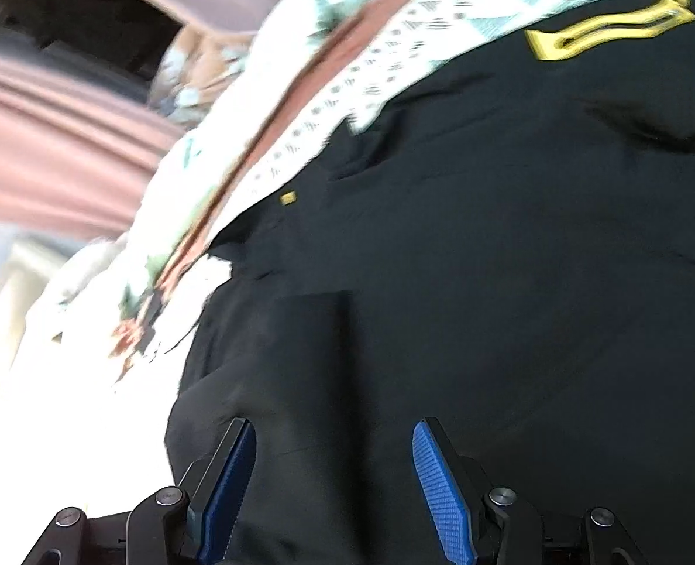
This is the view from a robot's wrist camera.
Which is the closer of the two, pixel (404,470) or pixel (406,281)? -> Pixel (404,470)
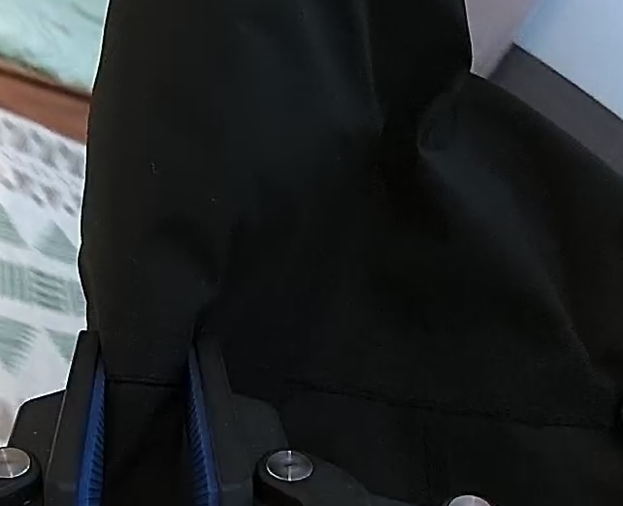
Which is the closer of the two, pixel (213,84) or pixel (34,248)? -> Pixel (213,84)
